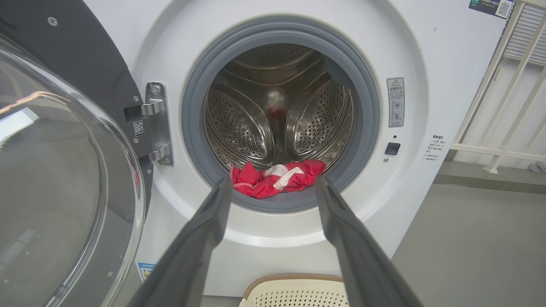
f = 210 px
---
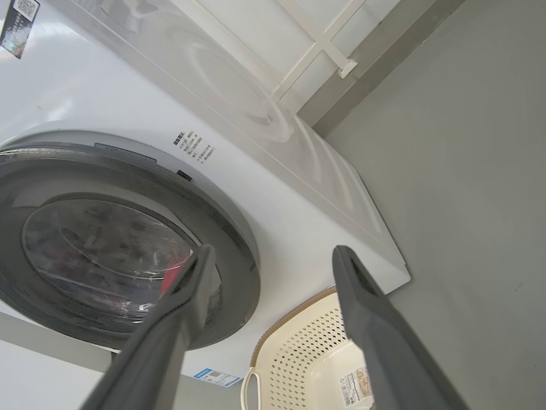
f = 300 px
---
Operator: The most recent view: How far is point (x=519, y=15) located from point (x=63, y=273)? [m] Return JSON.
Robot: {"answer_m": 1.190}
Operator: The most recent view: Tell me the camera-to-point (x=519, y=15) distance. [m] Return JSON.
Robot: {"answer_m": 0.751}
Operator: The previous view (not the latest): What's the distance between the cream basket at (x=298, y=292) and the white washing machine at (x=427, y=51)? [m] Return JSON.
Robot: {"answer_m": 0.543}
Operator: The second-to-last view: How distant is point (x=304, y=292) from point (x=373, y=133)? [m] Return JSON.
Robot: {"answer_m": 0.409}
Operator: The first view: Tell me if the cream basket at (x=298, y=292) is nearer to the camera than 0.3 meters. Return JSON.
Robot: {"answer": false}
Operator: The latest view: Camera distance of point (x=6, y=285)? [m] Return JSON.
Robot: {"answer_m": 0.481}
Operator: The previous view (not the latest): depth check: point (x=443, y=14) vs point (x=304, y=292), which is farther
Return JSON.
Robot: {"answer": "point (x=304, y=292)"}
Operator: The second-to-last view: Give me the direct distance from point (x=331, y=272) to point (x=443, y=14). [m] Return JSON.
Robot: {"answer_m": 0.526}
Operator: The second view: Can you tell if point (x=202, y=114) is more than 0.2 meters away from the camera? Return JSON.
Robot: {"answer": true}
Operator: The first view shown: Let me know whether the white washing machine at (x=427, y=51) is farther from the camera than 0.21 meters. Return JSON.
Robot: {"answer": true}
